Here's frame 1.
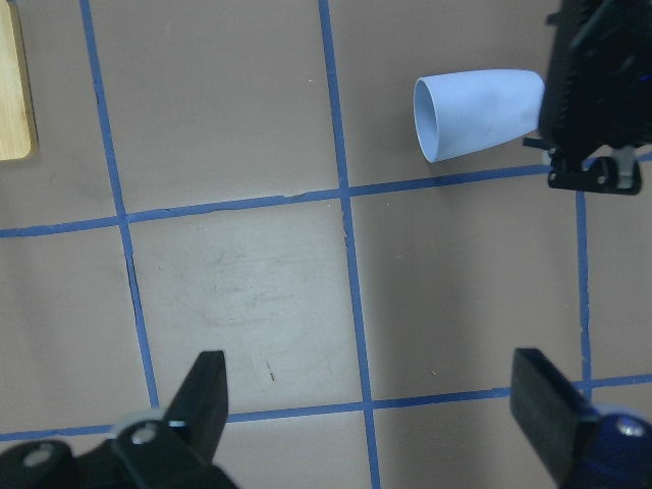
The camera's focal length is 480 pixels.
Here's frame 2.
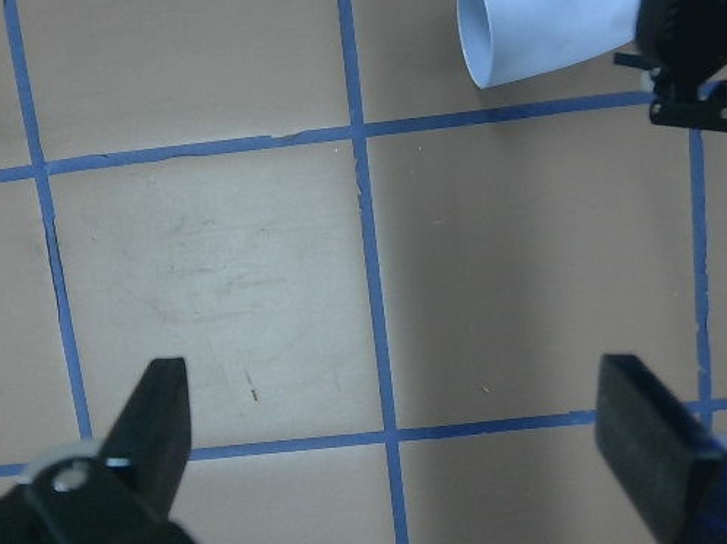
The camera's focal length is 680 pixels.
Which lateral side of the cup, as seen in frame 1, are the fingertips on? Left
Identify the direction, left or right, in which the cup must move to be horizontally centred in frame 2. Left
